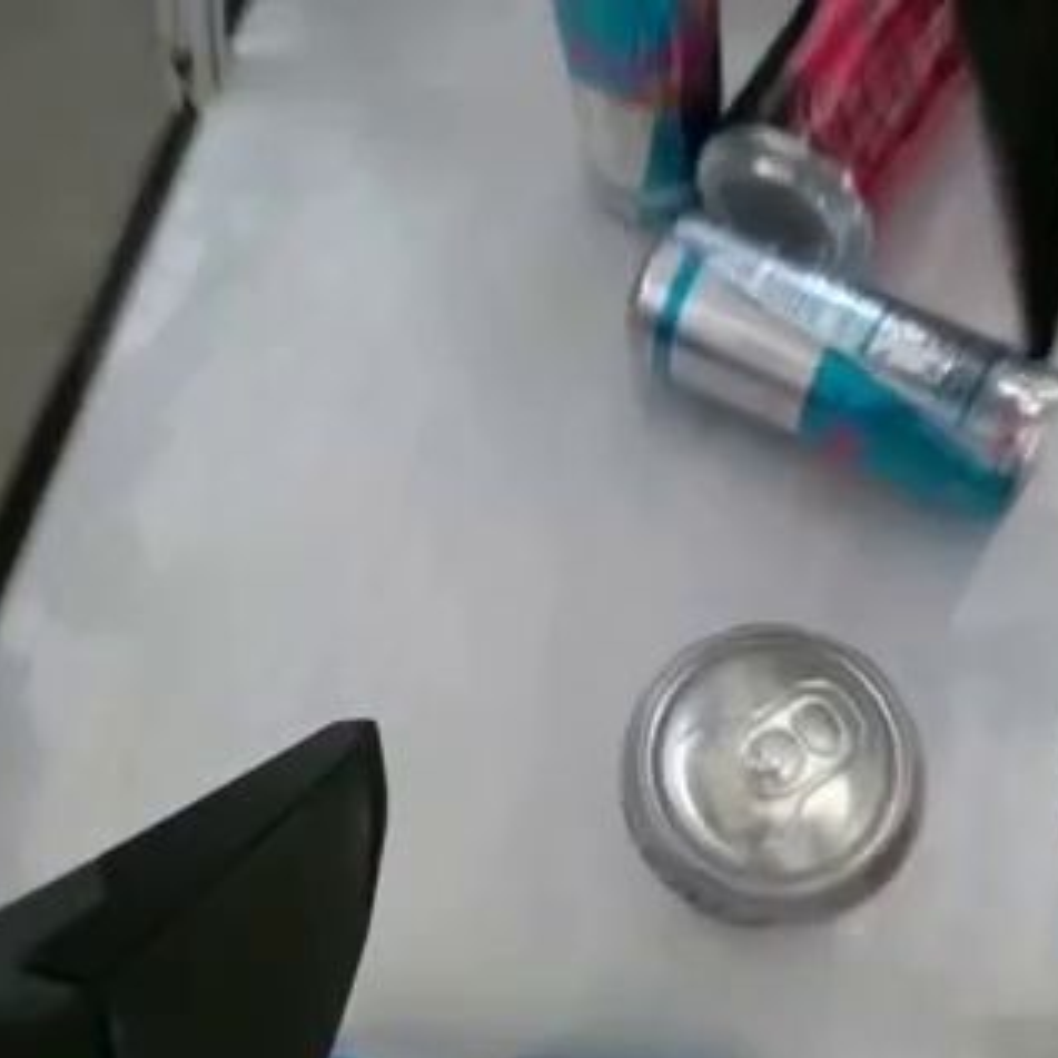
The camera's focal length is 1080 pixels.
how wide would u say the silver Coke can near (x=775, y=739) is
Measure in cm. Leave out the unit. -> 6.1
